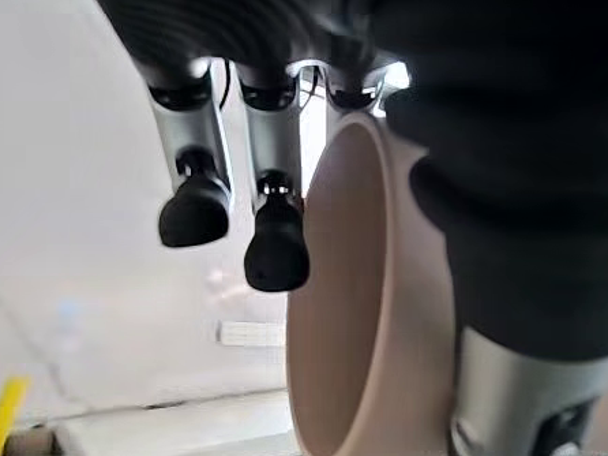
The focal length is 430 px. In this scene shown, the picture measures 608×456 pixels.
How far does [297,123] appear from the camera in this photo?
0.415ft

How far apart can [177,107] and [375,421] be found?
9.1 centimetres

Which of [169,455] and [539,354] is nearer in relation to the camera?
[539,354]

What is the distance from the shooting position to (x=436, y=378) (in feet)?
0.296

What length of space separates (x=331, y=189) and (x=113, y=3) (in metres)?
0.084

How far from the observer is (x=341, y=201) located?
14.9cm

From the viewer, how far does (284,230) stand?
11.5 centimetres

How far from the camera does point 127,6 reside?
0.254 ft

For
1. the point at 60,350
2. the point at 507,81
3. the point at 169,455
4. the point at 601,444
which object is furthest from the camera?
the point at 60,350

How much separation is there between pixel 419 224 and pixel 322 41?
40 millimetres

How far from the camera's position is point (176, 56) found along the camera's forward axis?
3.55 inches

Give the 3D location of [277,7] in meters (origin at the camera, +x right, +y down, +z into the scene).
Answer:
(-0.004, -0.035, 0.074)

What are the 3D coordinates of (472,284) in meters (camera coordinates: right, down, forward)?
(0.027, 0.009, 0.067)

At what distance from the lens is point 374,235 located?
15.1cm

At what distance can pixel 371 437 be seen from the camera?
95 millimetres

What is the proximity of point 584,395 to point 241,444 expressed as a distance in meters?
0.655

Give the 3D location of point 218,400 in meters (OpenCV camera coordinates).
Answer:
(-0.229, 0.456, 1.100)

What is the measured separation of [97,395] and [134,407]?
9.0 centimetres

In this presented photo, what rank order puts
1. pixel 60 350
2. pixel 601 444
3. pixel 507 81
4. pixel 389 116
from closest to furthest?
1. pixel 507 81
2. pixel 389 116
3. pixel 601 444
4. pixel 60 350

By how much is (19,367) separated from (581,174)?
46.61 inches

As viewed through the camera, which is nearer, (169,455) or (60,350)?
(169,455)

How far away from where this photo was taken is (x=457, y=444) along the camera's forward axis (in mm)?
88

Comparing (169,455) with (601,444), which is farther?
(169,455)
